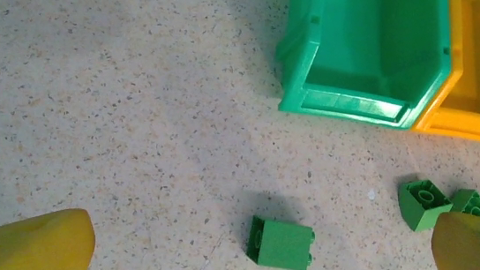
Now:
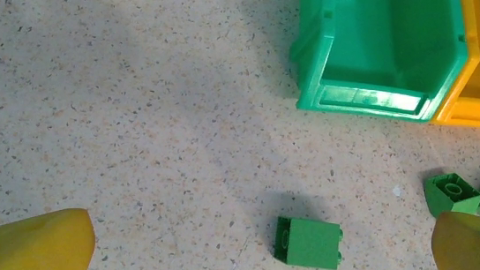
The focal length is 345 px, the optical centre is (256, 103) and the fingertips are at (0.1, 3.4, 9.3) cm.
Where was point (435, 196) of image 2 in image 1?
[408, 201]
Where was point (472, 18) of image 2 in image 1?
[459, 31]
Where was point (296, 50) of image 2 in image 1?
[282, 50]
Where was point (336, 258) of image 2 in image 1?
[307, 260]
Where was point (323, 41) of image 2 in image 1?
[308, 46]
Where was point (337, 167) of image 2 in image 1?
[315, 169]
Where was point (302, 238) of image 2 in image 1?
[275, 239]
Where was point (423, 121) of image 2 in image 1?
[403, 129]
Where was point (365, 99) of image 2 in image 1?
[347, 104]
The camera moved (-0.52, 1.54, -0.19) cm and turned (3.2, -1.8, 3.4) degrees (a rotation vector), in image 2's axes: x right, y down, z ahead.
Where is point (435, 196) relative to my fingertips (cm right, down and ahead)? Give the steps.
Match in image 1: (408, 201)
Lens distortion: small
With the camera's turn undone = (408, 201) rotated by (-3.2, 1.8, -3.4) degrees = (430, 214)
Shift in y = 214 - 196 = 18 px
Pixels from centre = 214 - 103 = 111 px
Depth = (focal length * move down - pixels from centre * move ahead) / shift = (345 * 1.54 - 111 * (-0.19)) / 18 = (531.3 - (-21.09)) / 18 = 552.39 / 18 = 30.7 cm
Right of the camera ≈ 16.1 cm
Down from the camera ≈ 8.3 cm
From the fingertips = (right, down, depth) - fingertips = (16.1, 8.3, 30.7) - (0.1, 3.4, 9.3) = (16.0, 4.9, 21.4) cm
Would the fingertips close on that exact spot? no
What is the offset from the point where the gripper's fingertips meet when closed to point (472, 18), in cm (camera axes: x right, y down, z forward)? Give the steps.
Match in image 1: (459, 31)
Lens distortion: small
With the camera's turn undone = (459, 31) rotated by (-3.2, 1.8, -3.4) degrees = (467, 37)
Shift in y = 37 - 18 = 19 px
Pixels from centre = 37 - 103 = -66 px
Depth = (focal length * move down - pixels from centre * move ahead) / shift = (345 * 1.54 - (-66) * (-0.19)) / 19 = (531.3 - 12.54) / 19 = 518.76 / 19 = 27.3 cm
Right of the camera ≈ 17.3 cm
Down from the camera ≈ -6.8 cm
From the fingertips = (right, down, depth) - fingertips = (17.3, -6.8, 27.3) - (0.1, 3.4, 9.3) = (17.2, -10.2, 18.0) cm
Would the fingertips close on that exact spot? no
